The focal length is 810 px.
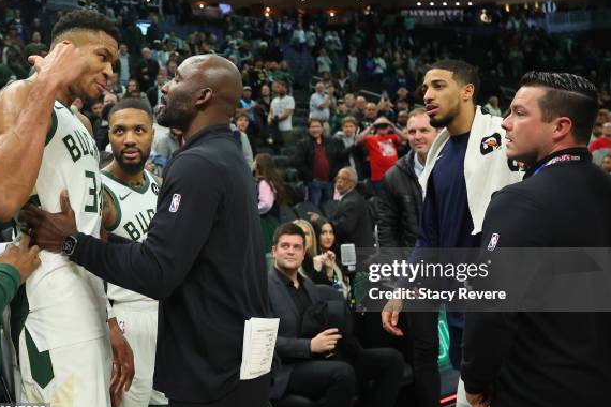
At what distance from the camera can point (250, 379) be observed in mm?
2810

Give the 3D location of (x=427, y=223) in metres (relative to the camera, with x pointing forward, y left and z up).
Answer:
(4.30, -0.65, -0.11)

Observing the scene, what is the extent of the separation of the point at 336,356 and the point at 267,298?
2.60 metres

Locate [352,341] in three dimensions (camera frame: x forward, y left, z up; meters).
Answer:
(5.50, -0.32, -0.94)

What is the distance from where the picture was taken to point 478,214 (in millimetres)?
3903

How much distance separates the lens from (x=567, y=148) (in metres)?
2.86

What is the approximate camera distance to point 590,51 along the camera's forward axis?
28567 mm

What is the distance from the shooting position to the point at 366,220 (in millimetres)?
8436

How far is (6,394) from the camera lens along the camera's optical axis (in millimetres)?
3405

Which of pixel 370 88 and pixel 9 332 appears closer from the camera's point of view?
pixel 9 332

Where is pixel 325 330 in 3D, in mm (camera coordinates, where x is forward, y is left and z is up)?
(5256, -129, -827)

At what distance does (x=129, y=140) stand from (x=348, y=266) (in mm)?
3395

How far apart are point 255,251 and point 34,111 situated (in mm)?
893

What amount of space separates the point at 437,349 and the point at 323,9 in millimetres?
34787

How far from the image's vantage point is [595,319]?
2.73 m

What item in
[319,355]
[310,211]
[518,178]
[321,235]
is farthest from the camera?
[310,211]

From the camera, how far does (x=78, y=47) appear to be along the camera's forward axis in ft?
9.99

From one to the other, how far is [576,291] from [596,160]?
10.3 m

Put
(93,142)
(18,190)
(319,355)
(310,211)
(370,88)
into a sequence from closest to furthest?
(18,190) → (93,142) → (319,355) → (310,211) → (370,88)

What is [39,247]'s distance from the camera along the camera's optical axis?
2.75 metres

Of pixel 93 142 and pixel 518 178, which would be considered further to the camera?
pixel 518 178

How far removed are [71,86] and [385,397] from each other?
3423 millimetres

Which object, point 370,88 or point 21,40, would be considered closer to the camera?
point 21,40
